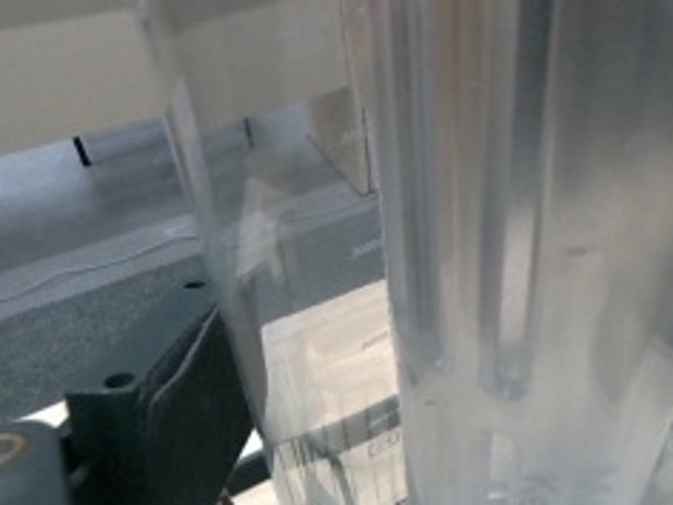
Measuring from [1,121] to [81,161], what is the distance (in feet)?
2.30

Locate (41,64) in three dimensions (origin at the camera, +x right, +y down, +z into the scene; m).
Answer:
(-0.556, -0.361, 1.288)

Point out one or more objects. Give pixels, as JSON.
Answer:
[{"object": "see-through wall", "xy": [574, 266]}]

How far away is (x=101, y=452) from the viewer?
7.0 centimetres

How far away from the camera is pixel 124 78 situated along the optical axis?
1.35 m

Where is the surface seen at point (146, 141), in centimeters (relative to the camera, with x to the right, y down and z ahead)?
(-58.8, -35.3, 208.5)

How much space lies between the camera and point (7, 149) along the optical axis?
1.36 meters

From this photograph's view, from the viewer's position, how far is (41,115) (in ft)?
4.40

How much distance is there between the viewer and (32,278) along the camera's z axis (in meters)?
1.56

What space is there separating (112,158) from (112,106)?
26.41 inches

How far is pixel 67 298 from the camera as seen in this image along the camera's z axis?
4.842ft

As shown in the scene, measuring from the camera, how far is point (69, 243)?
1.65 meters

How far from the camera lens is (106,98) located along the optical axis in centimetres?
136.3
